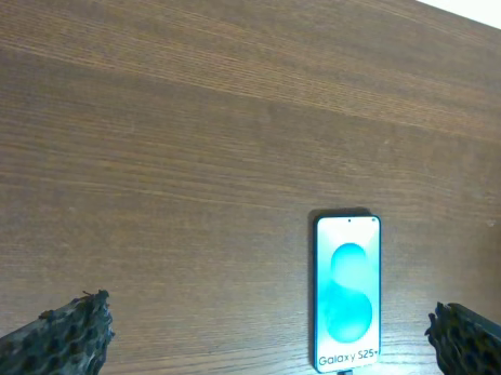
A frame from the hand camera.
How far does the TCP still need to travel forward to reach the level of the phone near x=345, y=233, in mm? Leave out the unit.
234
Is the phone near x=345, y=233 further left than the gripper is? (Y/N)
N
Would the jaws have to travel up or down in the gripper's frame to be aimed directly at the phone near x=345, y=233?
down
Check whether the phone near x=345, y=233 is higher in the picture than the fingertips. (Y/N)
Y
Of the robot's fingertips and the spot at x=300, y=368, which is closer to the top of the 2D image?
the robot's fingertips
